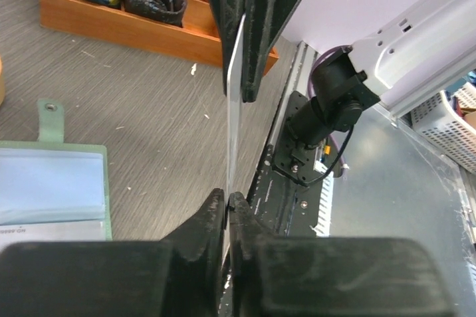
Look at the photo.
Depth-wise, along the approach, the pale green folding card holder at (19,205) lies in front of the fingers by 4.2 centimetres.
